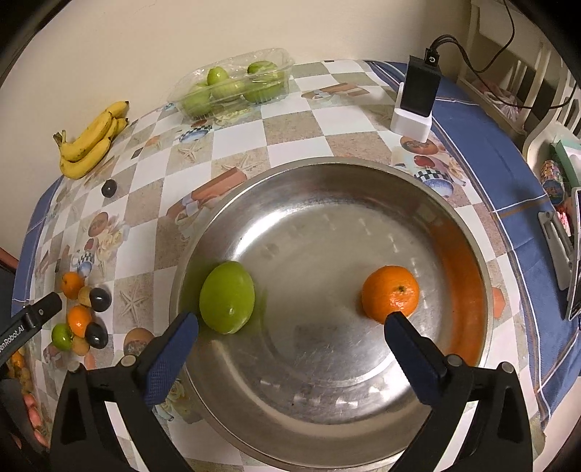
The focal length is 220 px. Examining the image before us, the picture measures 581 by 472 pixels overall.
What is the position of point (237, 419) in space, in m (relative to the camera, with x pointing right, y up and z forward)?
(-0.035, -0.114, 0.114)

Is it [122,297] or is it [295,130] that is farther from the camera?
[295,130]

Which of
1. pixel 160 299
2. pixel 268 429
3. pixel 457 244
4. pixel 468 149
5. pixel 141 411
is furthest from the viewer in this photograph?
pixel 468 149

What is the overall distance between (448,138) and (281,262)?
0.272 m

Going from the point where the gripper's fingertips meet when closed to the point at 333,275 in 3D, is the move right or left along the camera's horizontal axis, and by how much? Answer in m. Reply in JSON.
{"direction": "right", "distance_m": 0.032}

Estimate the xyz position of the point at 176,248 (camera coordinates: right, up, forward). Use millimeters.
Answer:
(-109, 2, 196)

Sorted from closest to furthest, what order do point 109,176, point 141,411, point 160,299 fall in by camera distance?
1. point 141,411
2. point 160,299
3. point 109,176

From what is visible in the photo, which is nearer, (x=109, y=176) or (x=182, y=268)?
(x=182, y=268)

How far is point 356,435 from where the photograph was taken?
0.361 feet

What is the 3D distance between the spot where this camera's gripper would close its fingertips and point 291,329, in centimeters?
3.5

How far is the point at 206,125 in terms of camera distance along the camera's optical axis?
0.883 ft

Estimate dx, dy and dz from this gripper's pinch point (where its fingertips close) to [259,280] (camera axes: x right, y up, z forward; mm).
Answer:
(-24, 12, 43)

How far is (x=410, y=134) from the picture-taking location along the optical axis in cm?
21.2

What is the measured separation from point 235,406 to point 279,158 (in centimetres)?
22.8

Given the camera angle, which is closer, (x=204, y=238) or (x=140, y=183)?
(x=204, y=238)

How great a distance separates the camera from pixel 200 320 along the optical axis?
150 mm

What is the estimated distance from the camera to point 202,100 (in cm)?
24.7

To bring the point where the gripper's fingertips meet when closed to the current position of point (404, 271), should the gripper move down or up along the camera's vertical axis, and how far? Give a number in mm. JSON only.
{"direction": "up", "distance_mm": 23}

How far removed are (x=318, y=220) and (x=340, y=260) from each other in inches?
1.52

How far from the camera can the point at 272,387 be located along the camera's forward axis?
0.457 feet

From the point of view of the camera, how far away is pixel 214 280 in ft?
0.478

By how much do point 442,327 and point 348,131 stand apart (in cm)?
22.5

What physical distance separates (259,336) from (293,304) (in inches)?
1.38

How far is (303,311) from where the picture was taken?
0.160 meters

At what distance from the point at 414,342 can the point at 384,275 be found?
0.202ft

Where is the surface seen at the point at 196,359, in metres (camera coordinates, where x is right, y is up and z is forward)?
(-0.065, -0.077, 0.132)

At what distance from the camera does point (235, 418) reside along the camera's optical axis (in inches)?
4.51
